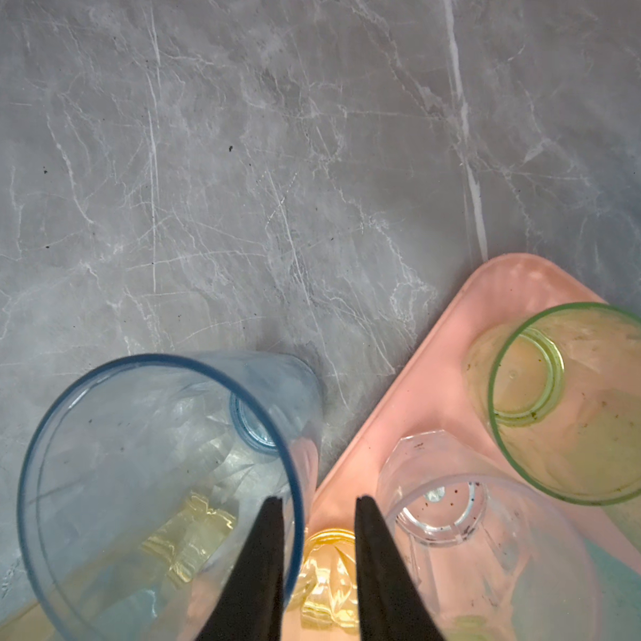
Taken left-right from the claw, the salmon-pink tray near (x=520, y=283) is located 0.115 metres right.
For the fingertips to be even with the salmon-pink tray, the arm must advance 0.138 metres.
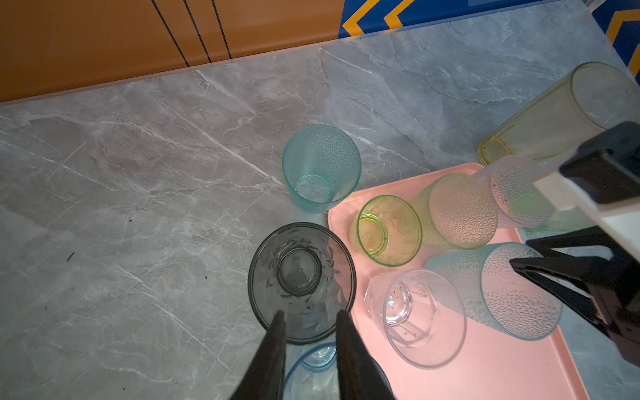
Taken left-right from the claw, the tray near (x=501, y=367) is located 0.248 metres right.
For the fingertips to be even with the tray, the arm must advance 0.105 metres.
